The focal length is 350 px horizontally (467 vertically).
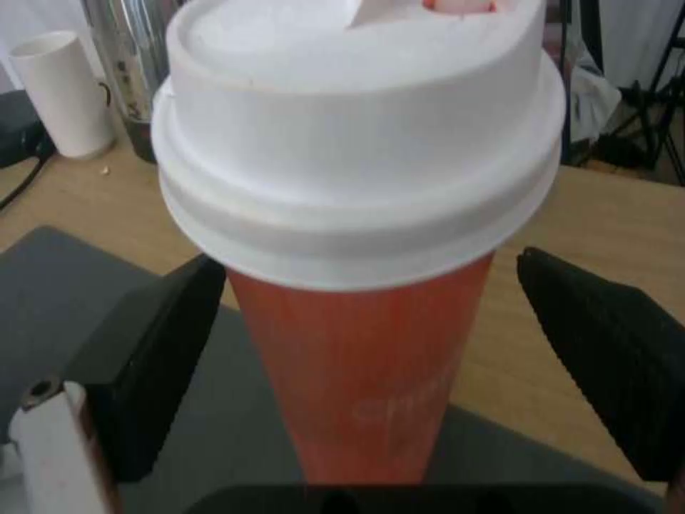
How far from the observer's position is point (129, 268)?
317 mm

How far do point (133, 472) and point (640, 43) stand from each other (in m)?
2.789

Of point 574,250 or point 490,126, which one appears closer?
point 490,126

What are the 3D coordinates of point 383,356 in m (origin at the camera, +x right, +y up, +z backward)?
(0.008, -0.015, -0.072)

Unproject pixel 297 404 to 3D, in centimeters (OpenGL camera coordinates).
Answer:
(-1.3, -3.0, -9.6)

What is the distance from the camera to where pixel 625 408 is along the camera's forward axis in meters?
0.079

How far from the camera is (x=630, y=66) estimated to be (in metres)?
2.070

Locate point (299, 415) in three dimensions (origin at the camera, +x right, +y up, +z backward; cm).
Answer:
(-1.3, -3.5, -10.1)

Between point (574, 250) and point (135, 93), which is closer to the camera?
point (574, 250)

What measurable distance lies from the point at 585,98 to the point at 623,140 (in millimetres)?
320

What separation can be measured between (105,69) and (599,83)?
173.0 cm

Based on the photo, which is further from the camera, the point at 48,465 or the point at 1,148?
the point at 1,148

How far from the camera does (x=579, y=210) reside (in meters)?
0.333

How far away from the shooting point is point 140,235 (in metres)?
0.345

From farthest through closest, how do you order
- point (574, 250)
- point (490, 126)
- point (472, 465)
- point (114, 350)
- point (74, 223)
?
point (74, 223), point (574, 250), point (472, 465), point (114, 350), point (490, 126)

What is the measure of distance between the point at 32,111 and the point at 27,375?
1.189 feet

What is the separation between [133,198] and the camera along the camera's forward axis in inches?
15.13

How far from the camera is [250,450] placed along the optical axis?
0.215 meters

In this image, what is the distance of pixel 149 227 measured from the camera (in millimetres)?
352

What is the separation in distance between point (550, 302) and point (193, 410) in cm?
21.8

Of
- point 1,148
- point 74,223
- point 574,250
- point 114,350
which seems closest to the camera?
point 114,350

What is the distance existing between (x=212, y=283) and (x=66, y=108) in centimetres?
43.1

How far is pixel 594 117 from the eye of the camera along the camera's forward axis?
4.715ft
